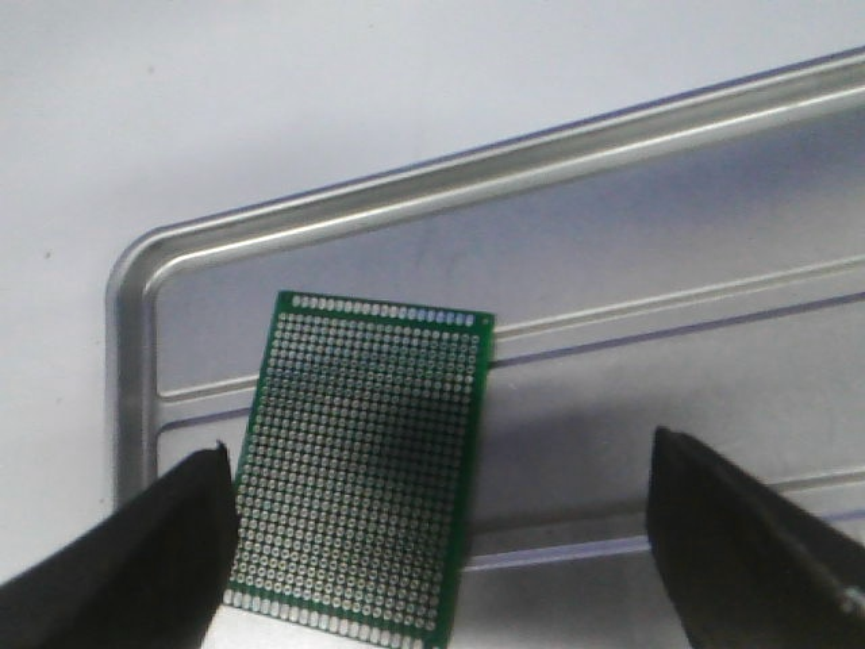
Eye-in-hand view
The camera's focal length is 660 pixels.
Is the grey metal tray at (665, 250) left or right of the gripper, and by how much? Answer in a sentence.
Measured left/right from the fingertips, the grey metal tray sits 5.5 centimeters to the right.
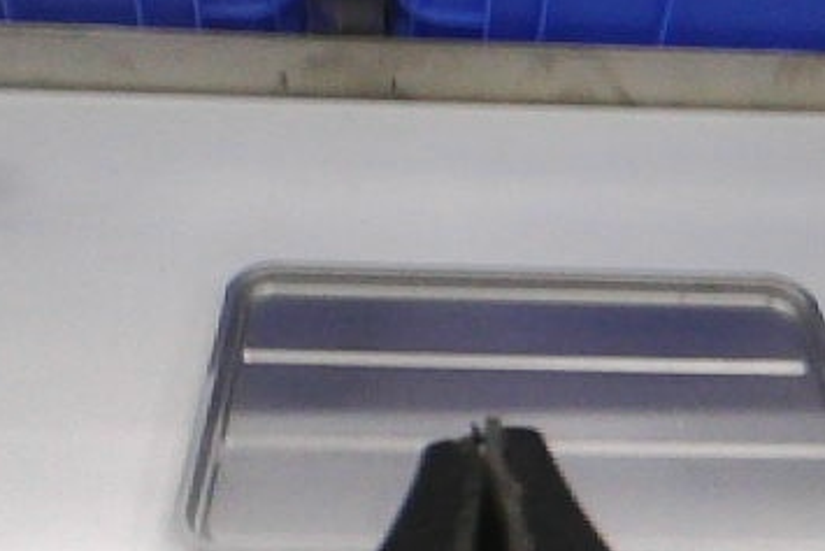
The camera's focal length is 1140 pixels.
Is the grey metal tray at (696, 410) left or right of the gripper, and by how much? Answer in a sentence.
Measured left/right from the fingertips, the grey metal tray sits 8.0 centimeters to the right.
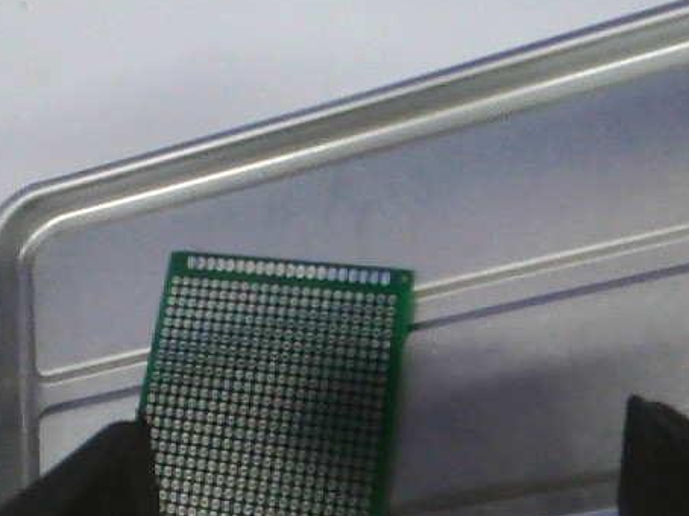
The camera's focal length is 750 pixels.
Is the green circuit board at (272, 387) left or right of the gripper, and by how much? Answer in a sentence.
Measured left/right from the fingertips, the green circuit board sits 2.6 centimeters to the left.
